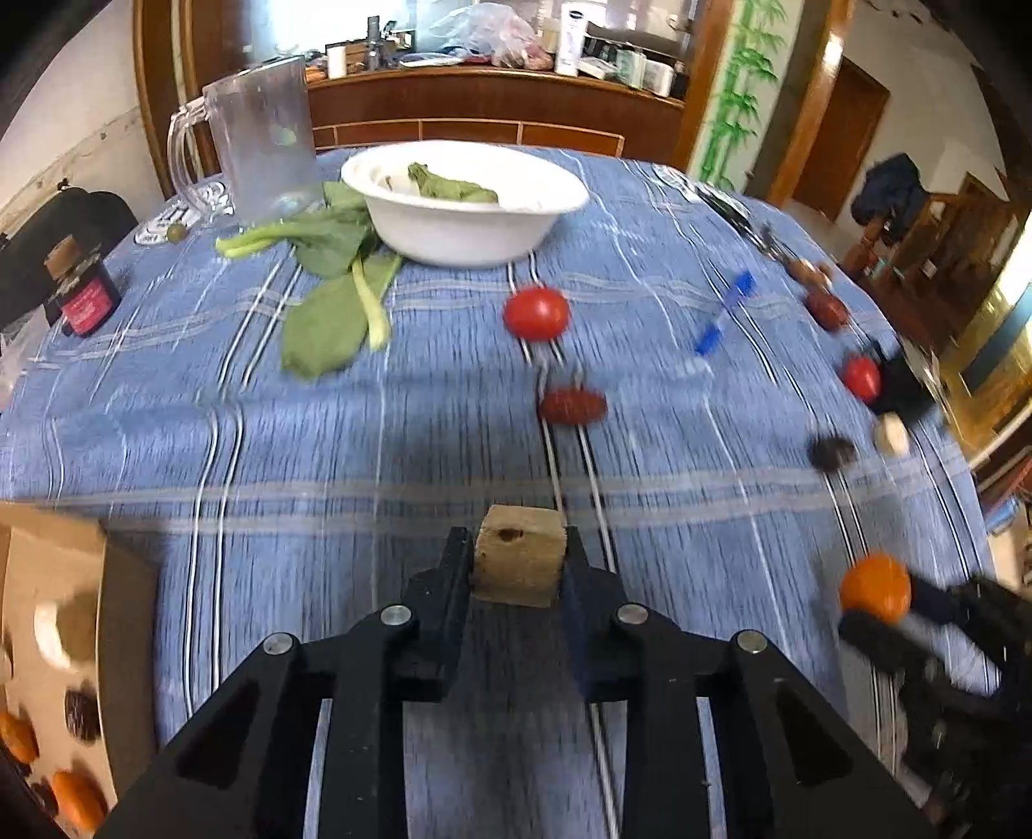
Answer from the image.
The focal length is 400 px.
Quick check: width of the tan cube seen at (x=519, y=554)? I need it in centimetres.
Around 2.5 centimetres.
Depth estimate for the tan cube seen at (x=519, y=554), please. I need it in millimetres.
Around 104 millimetres.
